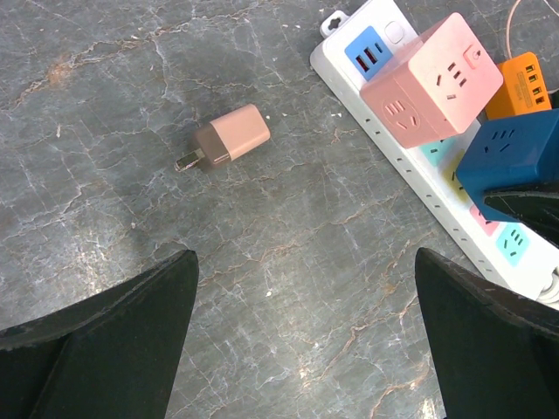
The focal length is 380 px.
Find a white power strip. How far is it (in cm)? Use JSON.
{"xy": [515, 259], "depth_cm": 34.1}
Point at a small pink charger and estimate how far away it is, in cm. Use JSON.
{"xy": [428, 93], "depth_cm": 23.1}
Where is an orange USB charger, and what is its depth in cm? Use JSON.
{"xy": [521, 98], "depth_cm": 34.4}
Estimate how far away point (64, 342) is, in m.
0.068
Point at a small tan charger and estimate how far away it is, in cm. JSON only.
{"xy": [235, 133], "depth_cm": 23.3}
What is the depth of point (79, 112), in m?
0.236
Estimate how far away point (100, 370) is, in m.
0.079
